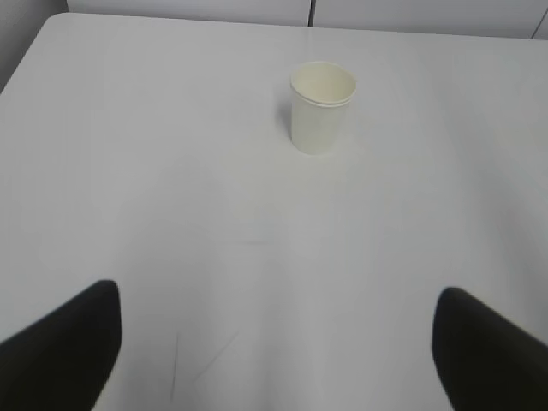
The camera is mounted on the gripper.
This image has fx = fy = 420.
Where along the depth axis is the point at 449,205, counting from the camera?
It's about 44.2 cm away.
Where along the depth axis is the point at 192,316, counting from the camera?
It's about 34.3 cm away.
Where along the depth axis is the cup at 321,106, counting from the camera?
It's about 41.1 cm away.
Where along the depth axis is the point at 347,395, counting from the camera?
It's about 31.4 cm away.
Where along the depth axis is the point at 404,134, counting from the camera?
It's about 51.4 cm away.
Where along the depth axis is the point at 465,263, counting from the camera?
It's about 39.6 cm away.
